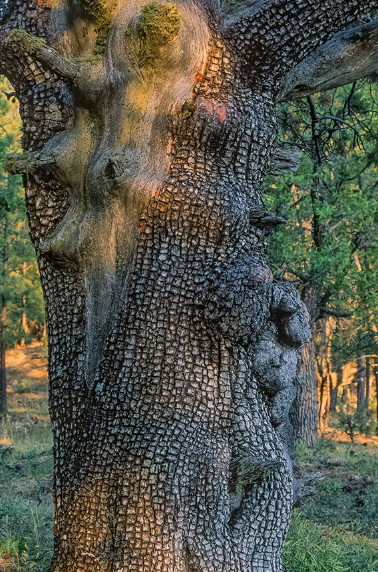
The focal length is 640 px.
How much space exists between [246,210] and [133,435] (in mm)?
1462

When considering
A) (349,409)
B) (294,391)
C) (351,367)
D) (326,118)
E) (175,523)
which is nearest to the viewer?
(175,523)

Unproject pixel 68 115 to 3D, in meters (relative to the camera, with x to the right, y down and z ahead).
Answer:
(-0.75, -1.07, 4.02)

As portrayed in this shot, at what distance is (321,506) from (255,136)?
193 inches

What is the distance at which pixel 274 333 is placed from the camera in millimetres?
3927

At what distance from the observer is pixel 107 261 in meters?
3.74

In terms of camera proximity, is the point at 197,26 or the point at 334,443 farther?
the point at 334,443

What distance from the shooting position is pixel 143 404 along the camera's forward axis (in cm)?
345

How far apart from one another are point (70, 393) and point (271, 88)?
2.27m

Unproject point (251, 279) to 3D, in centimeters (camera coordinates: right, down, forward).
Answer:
(36, -4, 359)

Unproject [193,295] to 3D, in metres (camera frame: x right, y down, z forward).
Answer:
(0.03, 0.06, 3.56)

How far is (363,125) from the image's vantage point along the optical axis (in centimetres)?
623

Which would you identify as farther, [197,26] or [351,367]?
[351,367]

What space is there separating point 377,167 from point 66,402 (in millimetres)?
4558

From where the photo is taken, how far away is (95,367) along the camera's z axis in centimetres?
365

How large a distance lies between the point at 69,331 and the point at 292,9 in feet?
7.80

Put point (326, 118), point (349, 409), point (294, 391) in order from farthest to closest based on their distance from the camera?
1. point (349, 409)
2. point (326, 118)
3. point (294, 391)

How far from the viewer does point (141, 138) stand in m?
3.75

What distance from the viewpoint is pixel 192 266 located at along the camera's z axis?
3606 mm

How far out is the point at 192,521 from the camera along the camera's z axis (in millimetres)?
3363

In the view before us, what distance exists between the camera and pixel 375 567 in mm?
4565

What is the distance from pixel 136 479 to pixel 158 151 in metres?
1.85

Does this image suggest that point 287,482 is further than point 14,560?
No
